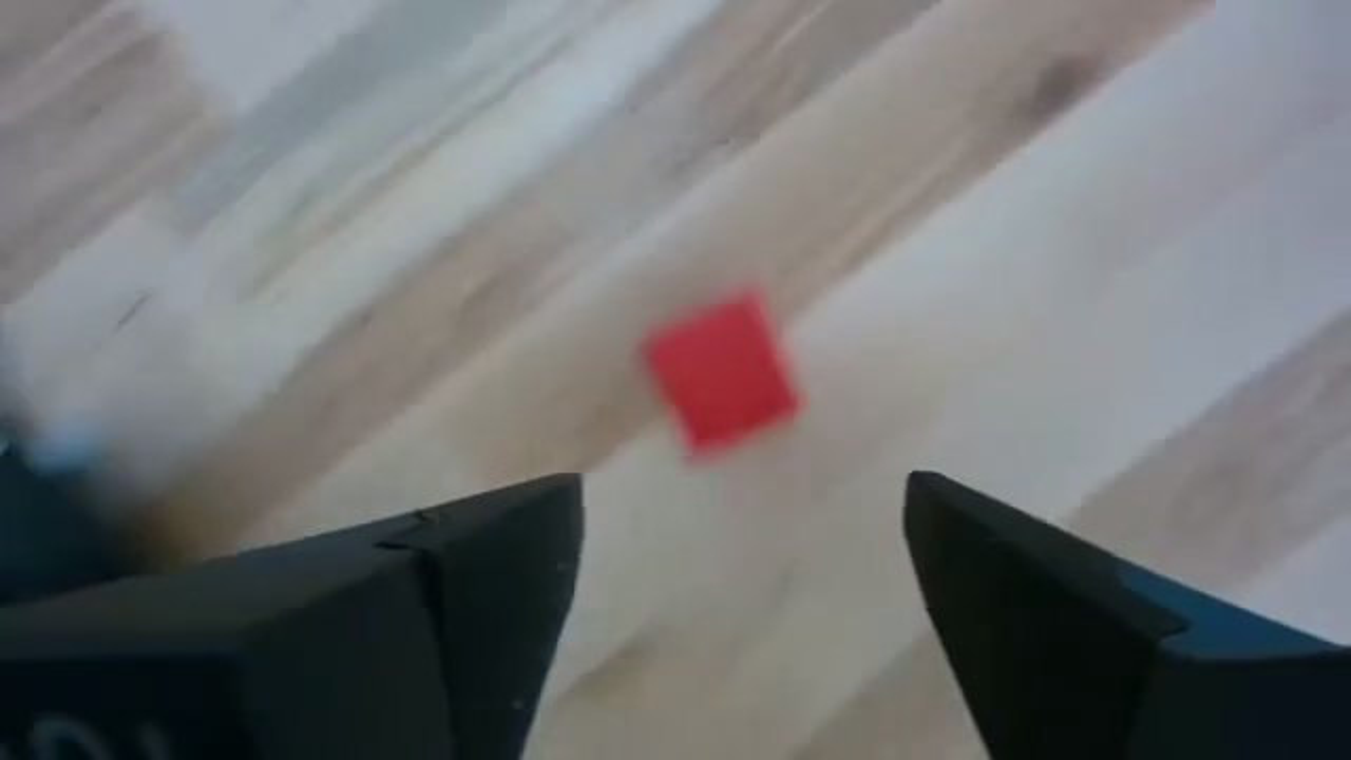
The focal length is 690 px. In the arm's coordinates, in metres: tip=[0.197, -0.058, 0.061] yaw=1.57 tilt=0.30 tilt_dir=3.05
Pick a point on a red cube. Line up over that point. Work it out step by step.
Red cube: pixel (720, 370)
Spot straight below the gripper: (721, 460)
Error right in the picture ≈ 0.000 m
Error up in the picture ≈ 0.021 m
Picture right, in the arm's axes = (cos(yaw), sin(yaw)) = (cos(1.57), sin(1.57)) = (0.001, 1.000)
Picture up, in the arm's axes = (-sin(yaw), cos(yaw)) = (-1.000, 0.001)
Move = error right × picture right + error up × picture up = 0.000 × (0.001, 1.000) + 0.021 × (-1.000, 0.001) = (-0.021, 0.000) m
Target = tip + move = (0.197, -0.058) + (-0.021, 0.000) = (0.176, -0.058) m
Distance to move = √((-0.021)² + 0.000²) = 0.021 m
Lined up before moving (within 0.02 m)? 0.021 ≥ 0.02, so no
